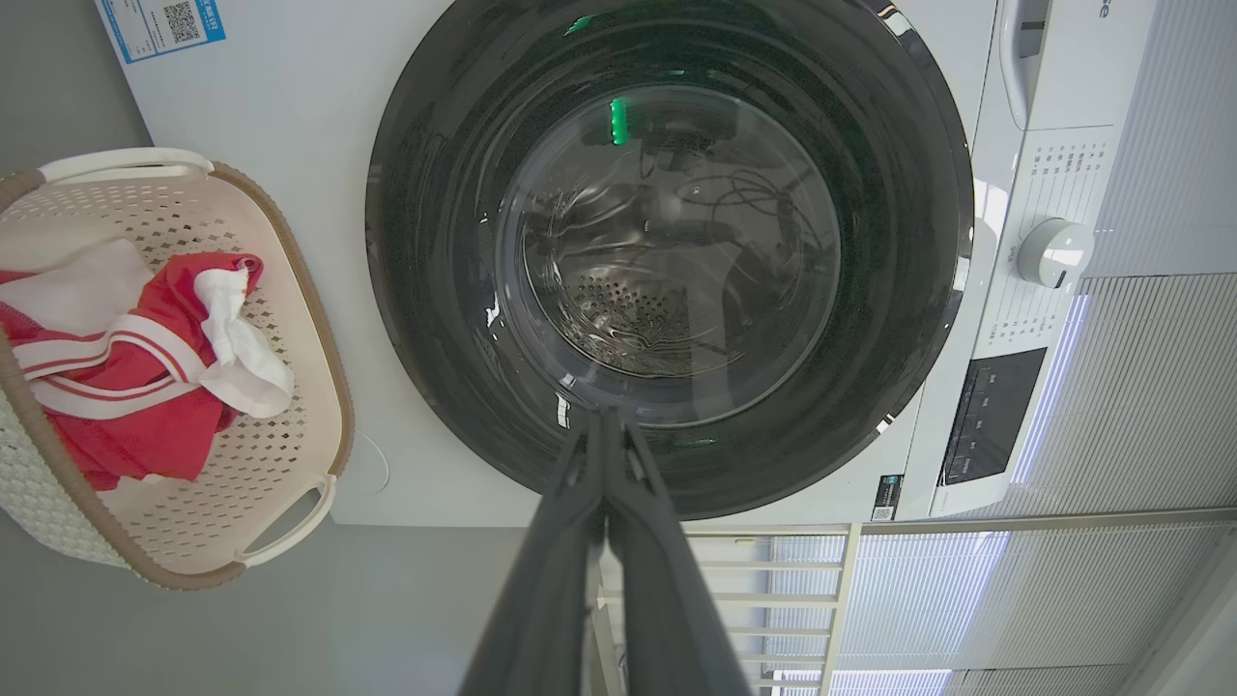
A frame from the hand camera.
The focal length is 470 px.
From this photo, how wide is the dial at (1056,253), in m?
Roughly 0.050 m.

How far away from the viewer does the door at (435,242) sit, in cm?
Roughly 36.6 cm.

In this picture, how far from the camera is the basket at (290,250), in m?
Roughly 0.400 m.

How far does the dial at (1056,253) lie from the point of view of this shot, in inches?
Roughly 13.6 in.

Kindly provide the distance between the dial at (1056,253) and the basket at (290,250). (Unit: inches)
Roughly 24.5 in.

